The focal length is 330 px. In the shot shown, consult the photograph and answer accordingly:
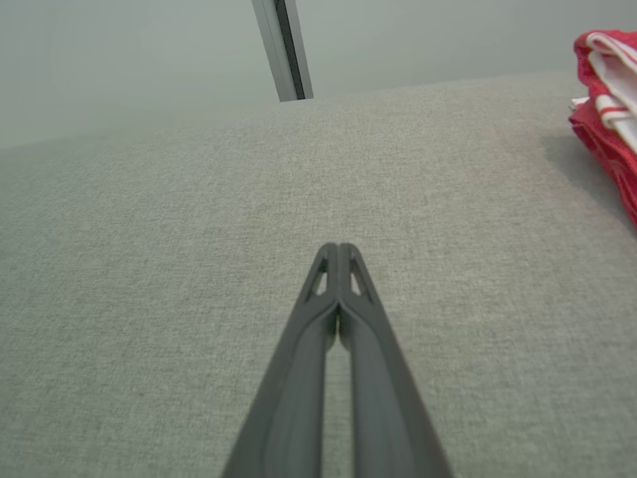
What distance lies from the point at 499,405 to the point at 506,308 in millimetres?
41

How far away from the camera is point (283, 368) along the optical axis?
6.5 centimetres

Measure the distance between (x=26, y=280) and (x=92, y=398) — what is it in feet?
0.37

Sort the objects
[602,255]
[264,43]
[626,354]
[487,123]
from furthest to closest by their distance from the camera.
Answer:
[264,43], [487,123], [602,255], [626,354]

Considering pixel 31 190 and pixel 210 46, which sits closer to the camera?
pixel 31 190

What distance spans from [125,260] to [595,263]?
25.4 cm

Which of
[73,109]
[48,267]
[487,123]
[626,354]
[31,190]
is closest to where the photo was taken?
[626,354]

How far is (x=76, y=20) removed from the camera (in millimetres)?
585

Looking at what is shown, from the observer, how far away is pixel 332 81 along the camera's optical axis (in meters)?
0.64

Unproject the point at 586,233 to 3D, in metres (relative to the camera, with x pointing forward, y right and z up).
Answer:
(0.154, 0.137, 0.003)

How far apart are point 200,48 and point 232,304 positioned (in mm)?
614

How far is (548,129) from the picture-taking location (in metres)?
0.23

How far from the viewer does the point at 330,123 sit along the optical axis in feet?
0.97

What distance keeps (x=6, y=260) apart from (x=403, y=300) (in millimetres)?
268

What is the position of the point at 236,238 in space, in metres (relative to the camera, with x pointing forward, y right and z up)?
(0.198, -0.048, 0.000)

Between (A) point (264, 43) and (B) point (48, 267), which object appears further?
(A) point (264, 43)

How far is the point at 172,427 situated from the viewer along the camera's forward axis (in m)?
0.13

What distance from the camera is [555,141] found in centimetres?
21.3

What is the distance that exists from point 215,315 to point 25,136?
884 millimetres

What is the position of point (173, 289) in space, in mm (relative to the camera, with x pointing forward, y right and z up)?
(179, -77, -27)

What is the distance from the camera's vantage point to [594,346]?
0.12 metres

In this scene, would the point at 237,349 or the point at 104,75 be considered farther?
the point at 104,75

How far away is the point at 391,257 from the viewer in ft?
0.54
